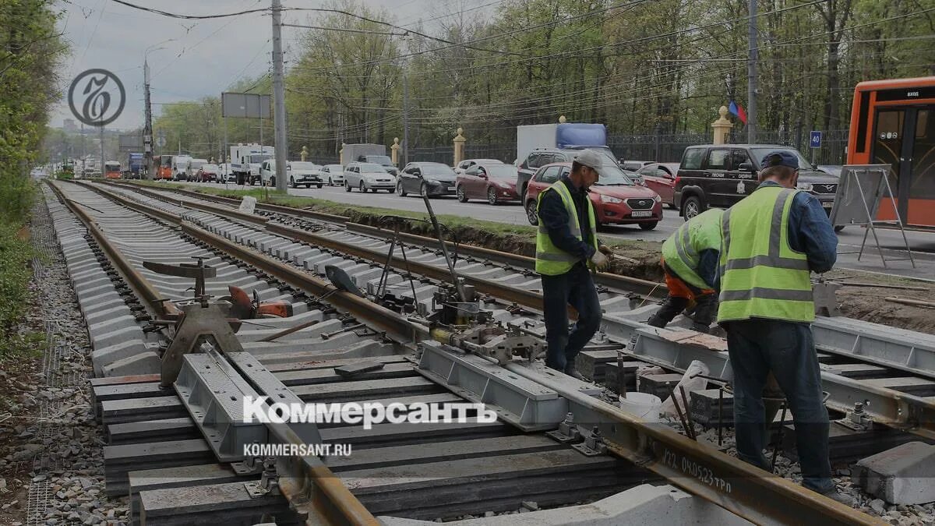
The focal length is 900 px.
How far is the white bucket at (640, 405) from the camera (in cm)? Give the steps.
Edges: (619, 402), (661, 409)
Actual size ≈ 26.3 cm
Size in the image = √((661 - 619)² + (409 - 402)²) = 43 px
Distance = focal length × actual size / size in the image = 900 × 26.3 / 43 = 550.5 cm
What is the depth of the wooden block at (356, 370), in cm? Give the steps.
Edges: (335, 373), (384, 363)
Actual size ≈ 34.7 cm
Size in the image = √((384 - 335)² + (373 - 363)²) = 50 px
Distance = focal length × actual size / size in the image = 900 × 34.7 / 50 = 624.6 cm
